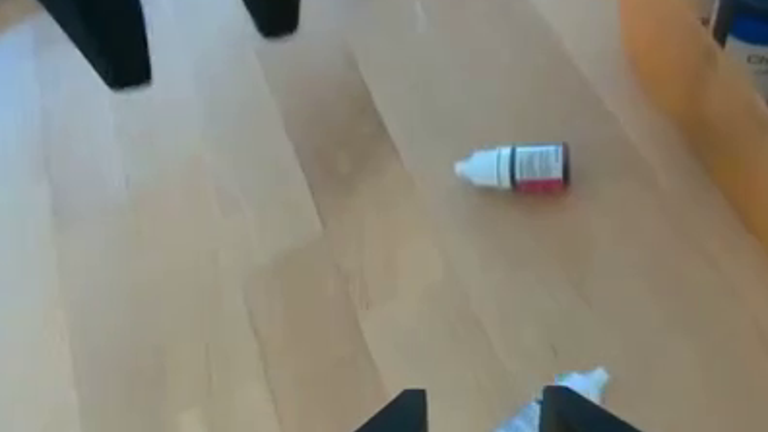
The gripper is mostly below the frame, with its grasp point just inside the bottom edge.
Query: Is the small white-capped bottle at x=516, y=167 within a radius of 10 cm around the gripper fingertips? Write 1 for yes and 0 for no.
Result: 0
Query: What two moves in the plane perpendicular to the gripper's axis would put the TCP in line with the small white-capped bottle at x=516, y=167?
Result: 3.4 cm to the right / 2.2 cm up
